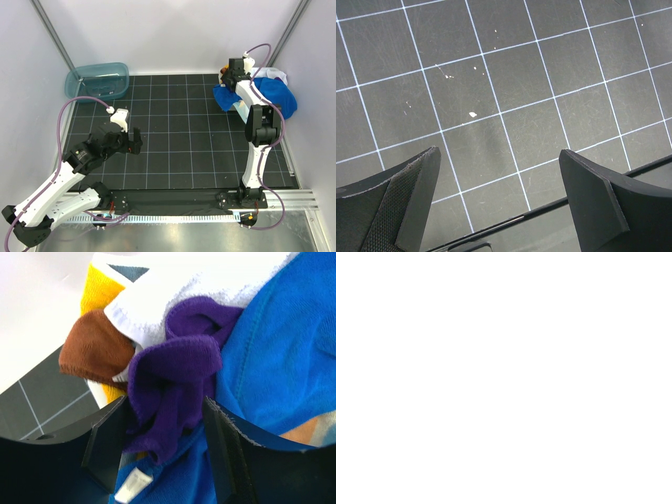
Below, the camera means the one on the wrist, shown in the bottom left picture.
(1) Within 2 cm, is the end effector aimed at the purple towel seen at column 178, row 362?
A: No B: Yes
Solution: A
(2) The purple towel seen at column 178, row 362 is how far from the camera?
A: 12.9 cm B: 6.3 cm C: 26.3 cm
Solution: A
